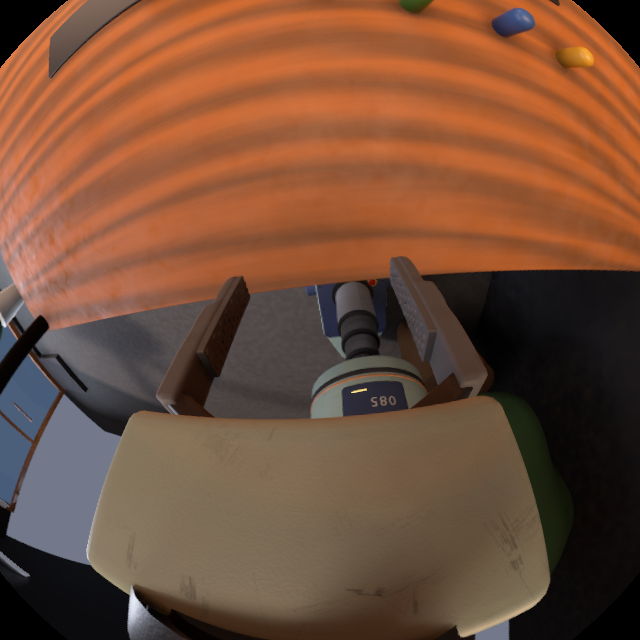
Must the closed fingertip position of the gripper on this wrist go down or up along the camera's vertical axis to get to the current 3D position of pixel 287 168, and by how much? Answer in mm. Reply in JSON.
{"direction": "up", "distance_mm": 113}

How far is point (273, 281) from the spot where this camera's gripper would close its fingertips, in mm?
143

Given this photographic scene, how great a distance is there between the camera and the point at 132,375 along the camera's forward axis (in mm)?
2069

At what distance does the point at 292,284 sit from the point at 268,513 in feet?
0.819

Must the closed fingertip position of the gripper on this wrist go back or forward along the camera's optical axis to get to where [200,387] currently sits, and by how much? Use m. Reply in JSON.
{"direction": "back", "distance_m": 0.048}

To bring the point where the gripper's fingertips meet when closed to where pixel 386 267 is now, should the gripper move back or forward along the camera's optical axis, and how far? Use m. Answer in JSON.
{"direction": "forward", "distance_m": 0.119}

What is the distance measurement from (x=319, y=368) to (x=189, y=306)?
1051 mm

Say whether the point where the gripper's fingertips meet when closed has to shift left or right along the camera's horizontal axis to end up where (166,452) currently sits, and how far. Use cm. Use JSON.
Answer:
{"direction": "left", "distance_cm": 2.9}

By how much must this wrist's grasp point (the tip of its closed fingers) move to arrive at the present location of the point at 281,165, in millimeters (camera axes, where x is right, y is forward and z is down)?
(-33, 55, -115)

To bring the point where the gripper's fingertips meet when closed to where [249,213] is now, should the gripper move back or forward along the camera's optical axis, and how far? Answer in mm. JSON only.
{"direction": "forward", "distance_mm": 84}

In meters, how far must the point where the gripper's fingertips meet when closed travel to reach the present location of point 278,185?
0.126

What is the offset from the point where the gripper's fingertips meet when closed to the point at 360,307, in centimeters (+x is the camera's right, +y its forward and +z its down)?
(15.7, 79.6, -2.4)

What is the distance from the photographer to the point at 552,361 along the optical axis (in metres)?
0.786

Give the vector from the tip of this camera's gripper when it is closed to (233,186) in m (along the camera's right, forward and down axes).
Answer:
(-0.080, 0.066, -0.103)

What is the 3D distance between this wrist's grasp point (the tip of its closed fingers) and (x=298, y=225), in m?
0.117

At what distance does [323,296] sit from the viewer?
1.157 metres

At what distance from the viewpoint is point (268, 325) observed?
1588 millimetres

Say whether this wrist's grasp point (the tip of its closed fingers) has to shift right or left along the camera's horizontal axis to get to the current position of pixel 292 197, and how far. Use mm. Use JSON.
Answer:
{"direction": "left", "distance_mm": 24}

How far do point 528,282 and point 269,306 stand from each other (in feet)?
4.937

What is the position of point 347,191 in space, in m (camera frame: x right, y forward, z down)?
(0.025, 0.203, -0.118)
